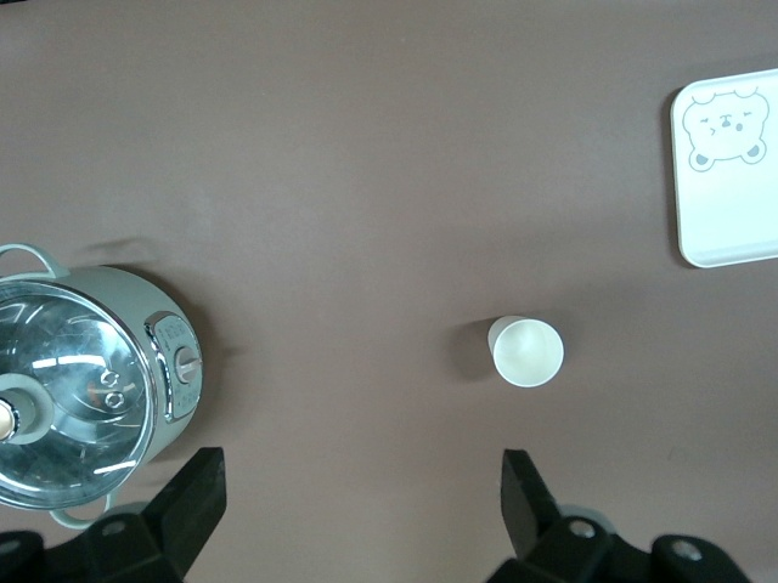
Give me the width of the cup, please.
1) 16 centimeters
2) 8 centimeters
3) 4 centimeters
2
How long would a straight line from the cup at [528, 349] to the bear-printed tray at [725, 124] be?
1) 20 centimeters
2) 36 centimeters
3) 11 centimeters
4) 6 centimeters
2
